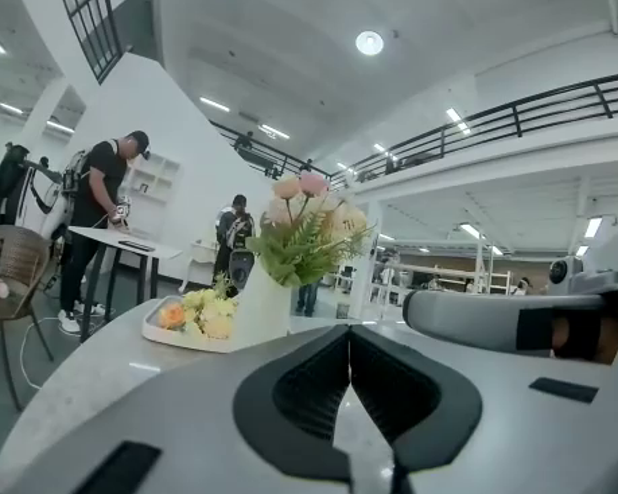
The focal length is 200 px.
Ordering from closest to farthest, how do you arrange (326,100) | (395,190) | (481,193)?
1. (481,193)
2. (395,190)
3. (326,100)

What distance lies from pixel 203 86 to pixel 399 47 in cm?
619.0

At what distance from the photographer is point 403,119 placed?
15.836 feet

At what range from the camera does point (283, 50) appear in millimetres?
3898

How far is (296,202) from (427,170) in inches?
132.91

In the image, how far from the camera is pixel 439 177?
2.657 m

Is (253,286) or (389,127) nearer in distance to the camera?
(253,286)

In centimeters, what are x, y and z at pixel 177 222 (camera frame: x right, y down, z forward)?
(-210.8, -34.7, 304.0)

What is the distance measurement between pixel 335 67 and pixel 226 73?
3.408 m

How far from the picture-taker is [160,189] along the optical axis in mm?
2870

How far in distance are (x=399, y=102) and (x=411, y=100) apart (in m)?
0.373

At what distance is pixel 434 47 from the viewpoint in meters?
2.523

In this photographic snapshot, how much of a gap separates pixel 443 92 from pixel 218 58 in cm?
628.4

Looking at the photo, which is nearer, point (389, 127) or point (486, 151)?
point (486, 151)

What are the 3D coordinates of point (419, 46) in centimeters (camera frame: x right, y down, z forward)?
(213.5, -420.0, 265.9)

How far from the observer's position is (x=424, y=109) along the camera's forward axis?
13.780ft

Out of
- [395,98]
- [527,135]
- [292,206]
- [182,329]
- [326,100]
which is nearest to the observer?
[292,206]

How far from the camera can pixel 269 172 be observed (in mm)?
5302

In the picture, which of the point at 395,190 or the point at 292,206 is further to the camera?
the point at 395,190

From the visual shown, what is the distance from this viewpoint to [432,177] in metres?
2.775

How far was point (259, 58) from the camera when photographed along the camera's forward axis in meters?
4.268

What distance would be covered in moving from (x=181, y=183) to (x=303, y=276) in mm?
3616

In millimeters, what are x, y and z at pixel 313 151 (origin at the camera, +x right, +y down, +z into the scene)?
(85, -3940, 7880)
